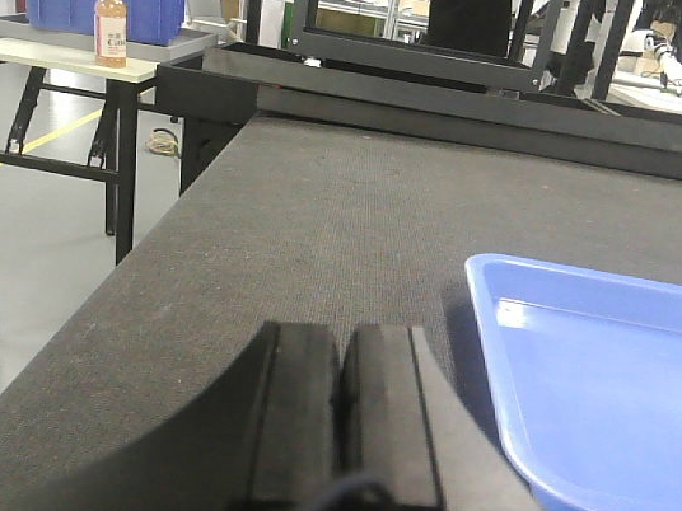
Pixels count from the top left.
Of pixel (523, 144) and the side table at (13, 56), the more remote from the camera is the side table at (13, 56).
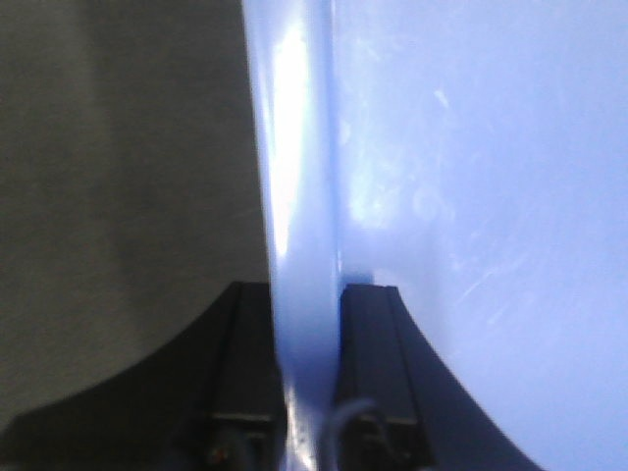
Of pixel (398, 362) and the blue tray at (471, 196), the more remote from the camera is the blue tray at (471, 196).
